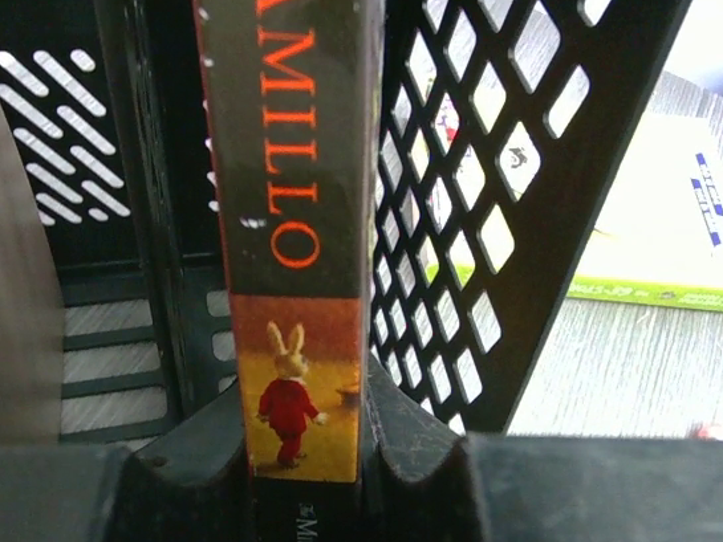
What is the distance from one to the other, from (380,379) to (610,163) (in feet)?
0.197

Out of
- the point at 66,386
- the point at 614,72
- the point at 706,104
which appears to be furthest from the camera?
the point at 706,104

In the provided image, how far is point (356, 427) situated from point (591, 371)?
273mm

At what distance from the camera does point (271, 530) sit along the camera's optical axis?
0.076 metres

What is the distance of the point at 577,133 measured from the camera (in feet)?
0.387

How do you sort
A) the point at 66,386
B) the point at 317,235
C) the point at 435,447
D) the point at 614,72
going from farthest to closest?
the point at 66,386 > the point at 614,72 > the point at 435,447 > the point at 317,235

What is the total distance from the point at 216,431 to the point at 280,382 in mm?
28

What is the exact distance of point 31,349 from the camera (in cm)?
21.7

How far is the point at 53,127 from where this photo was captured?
22.1cm

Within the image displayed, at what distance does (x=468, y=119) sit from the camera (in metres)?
0.158

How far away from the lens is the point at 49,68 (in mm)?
205

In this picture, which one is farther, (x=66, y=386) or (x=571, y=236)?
(x=66, y=386)

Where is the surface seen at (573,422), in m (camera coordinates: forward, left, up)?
(0.293, -0.106, -0.076)

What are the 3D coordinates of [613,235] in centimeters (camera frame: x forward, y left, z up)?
(33.4, -14.2, 2.0)

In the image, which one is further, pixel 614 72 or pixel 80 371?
pixel 80 371

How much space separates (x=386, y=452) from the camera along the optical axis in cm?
7.9

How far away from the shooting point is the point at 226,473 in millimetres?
66

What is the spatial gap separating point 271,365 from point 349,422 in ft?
0.042

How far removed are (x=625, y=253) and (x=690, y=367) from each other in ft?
0.236

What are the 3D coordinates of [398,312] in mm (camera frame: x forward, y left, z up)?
(226, -14, -16)

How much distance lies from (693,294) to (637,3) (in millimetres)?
276

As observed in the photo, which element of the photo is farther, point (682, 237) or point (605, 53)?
point (682, 237)

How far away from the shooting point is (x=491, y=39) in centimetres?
14.0
